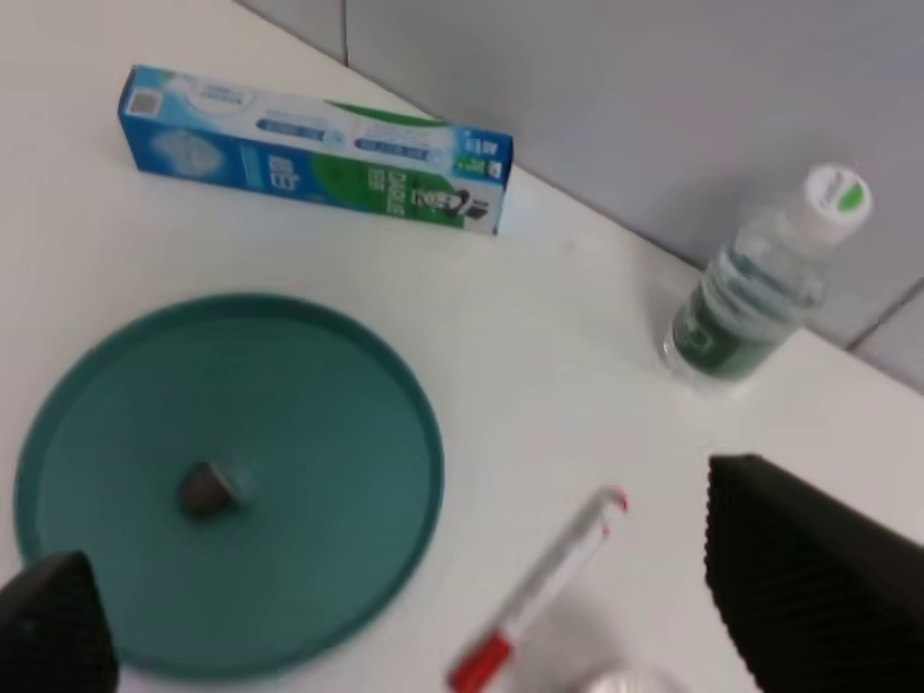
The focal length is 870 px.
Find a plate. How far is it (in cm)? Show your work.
Pixel: (325, 435)
Opposite edges: (99, 347), (370, 618)
Size in pixels = sqrt((370 - 99)^2 + (618 - 347)^2) = 383 px
Real size: about 20.4 cm
Distance = focal length * real size / size in pixels = 870 * 20.4 / 383 = 46.3 cm
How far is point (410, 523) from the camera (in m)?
0.458
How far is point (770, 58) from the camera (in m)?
0.424
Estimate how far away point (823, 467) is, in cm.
51.6
